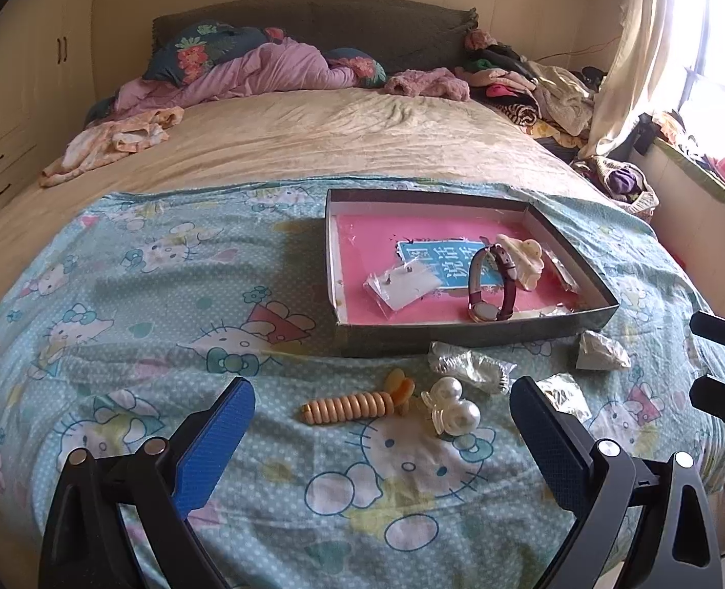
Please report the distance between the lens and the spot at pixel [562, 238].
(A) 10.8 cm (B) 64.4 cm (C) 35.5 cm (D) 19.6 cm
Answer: (C) 35.5 cm
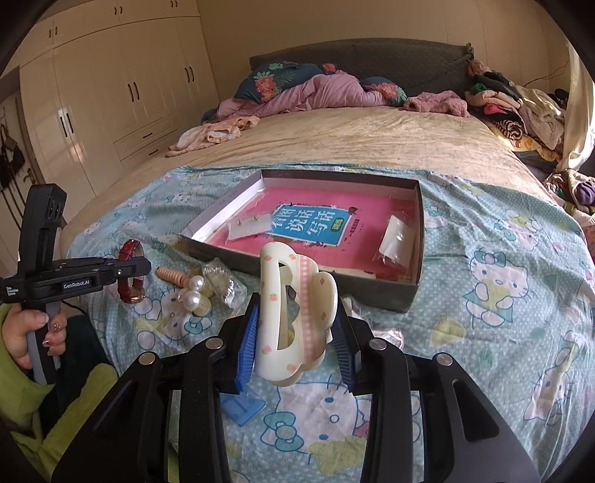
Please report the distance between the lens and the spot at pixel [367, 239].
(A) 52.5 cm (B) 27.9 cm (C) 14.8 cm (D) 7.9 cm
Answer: (B) 27.9 cm
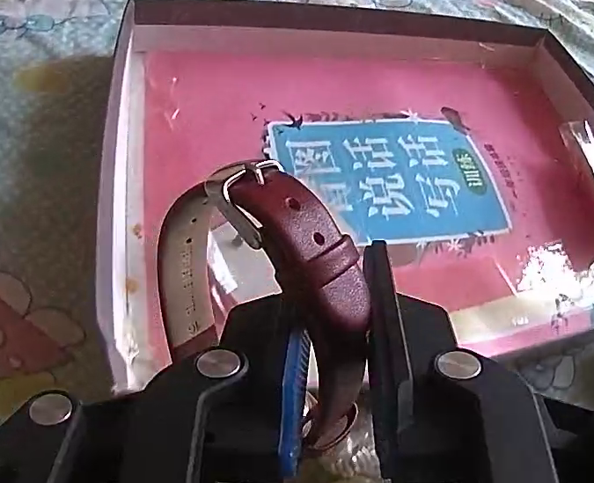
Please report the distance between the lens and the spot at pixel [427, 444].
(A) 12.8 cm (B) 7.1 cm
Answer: (B) 7.1 cm
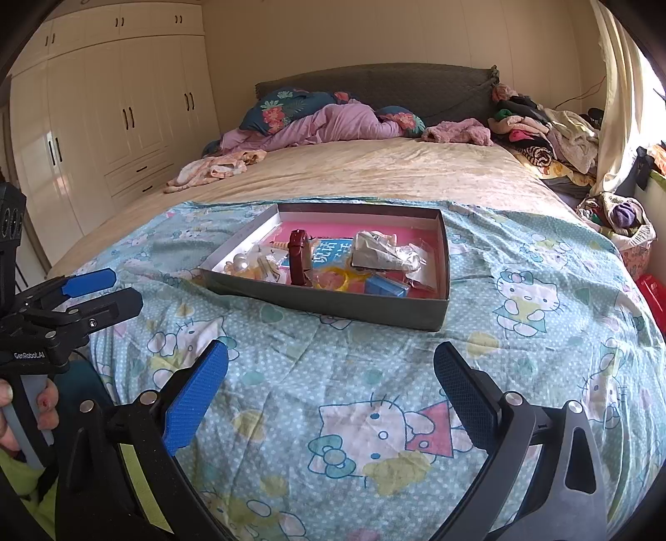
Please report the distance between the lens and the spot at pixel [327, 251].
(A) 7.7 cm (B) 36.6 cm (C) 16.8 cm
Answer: (B) 36.6 cm
